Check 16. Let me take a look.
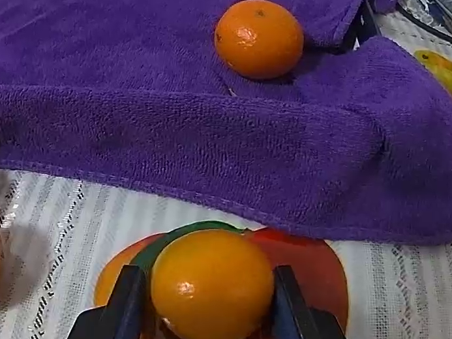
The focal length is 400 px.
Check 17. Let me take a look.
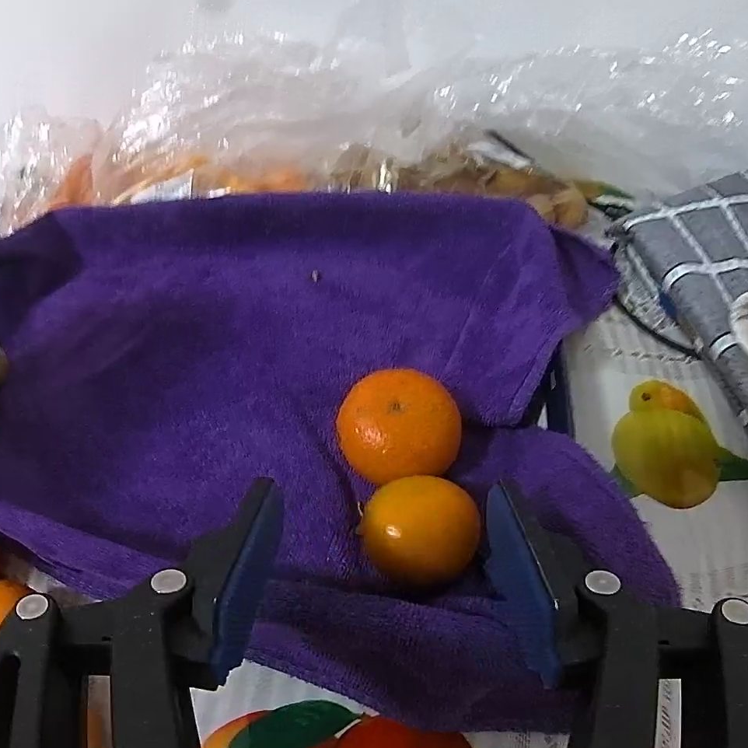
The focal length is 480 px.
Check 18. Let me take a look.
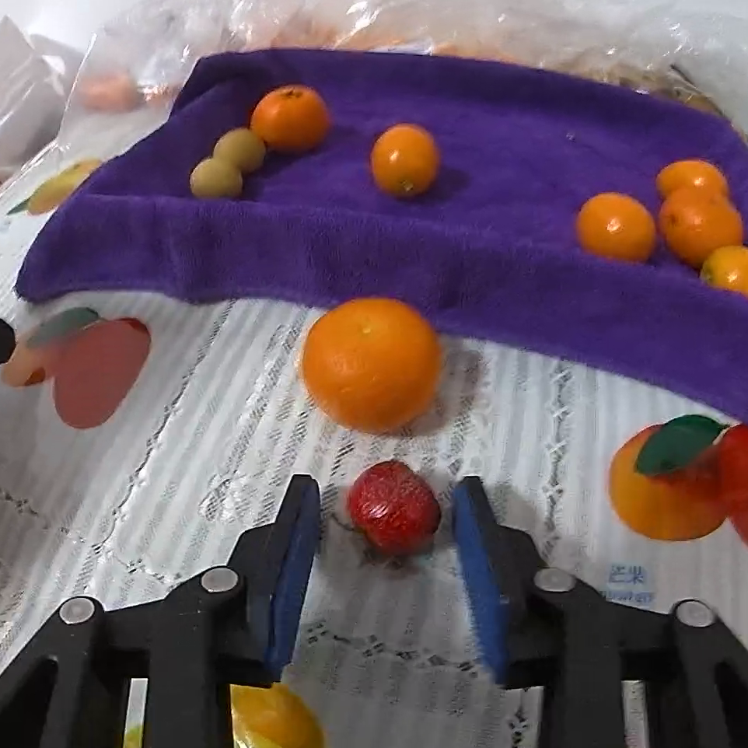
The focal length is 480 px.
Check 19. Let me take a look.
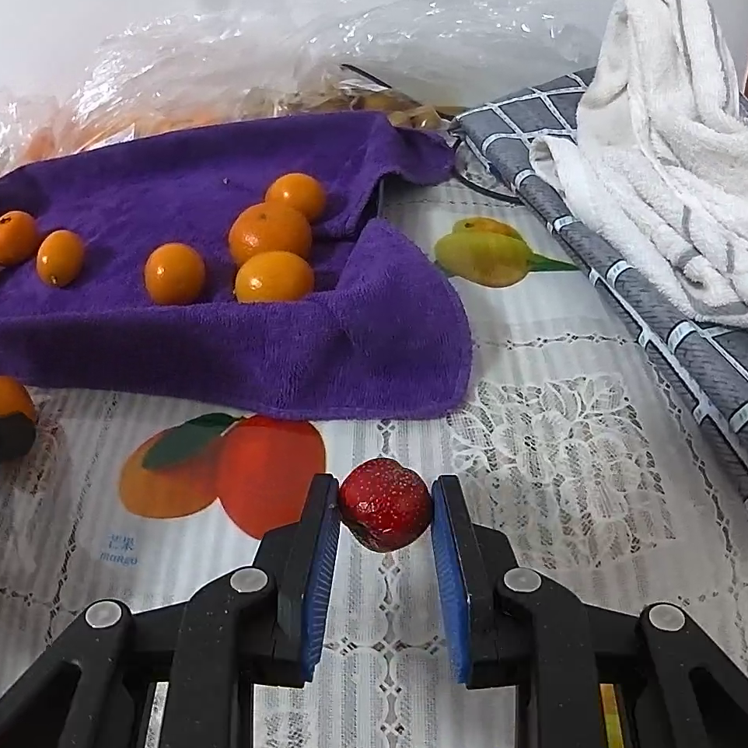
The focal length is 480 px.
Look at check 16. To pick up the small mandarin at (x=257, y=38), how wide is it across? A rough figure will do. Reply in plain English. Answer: Just about 4 cm.
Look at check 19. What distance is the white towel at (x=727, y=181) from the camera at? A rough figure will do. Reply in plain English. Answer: About 16 cm.
